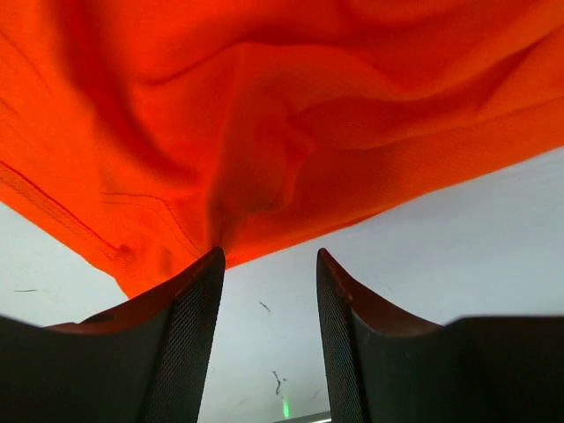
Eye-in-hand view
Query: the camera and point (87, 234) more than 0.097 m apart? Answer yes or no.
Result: Yes.
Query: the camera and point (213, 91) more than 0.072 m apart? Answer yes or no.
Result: Yes.
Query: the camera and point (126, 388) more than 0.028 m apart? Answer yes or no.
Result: Yes.
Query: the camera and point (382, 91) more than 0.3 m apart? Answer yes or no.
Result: No.
